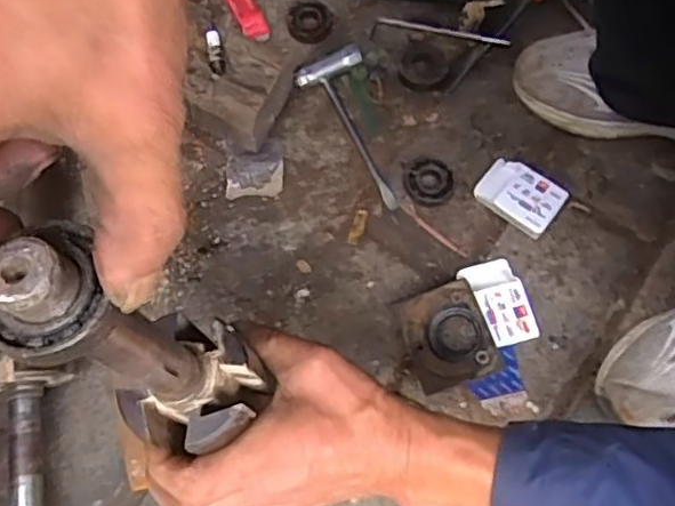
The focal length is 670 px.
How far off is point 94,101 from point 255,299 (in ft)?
1.481

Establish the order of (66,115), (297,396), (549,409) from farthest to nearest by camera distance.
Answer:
(549,409)
(297,396)
(66,115)

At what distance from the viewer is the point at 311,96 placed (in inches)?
26.79

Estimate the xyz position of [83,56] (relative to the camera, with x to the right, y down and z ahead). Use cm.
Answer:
(-6.6, -5.1, 16.9)

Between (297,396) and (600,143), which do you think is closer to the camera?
(297,396)

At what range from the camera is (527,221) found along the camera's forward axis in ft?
2.030

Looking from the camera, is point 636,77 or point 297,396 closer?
point 297,396

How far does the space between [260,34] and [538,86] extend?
290mm

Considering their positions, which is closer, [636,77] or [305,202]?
[636,77]

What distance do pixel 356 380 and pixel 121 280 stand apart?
8.67 inches

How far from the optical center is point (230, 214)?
63.9 cm

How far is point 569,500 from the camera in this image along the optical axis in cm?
36.6

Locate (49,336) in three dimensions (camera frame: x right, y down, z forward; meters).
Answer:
(-0.089, 0.026, 0.206)

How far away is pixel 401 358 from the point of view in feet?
1.979

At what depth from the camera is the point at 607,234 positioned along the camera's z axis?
0.633m

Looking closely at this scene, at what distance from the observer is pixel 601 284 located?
0.623 meters

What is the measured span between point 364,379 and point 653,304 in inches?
13.47

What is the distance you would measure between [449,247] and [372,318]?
9.9 centimetres

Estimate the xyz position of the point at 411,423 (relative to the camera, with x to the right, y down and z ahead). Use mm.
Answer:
(42, 97, 394)

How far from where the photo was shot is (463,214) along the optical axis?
641 mm

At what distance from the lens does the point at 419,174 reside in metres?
0.638

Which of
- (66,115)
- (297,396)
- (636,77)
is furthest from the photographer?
(636,77)

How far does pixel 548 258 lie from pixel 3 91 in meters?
0.544
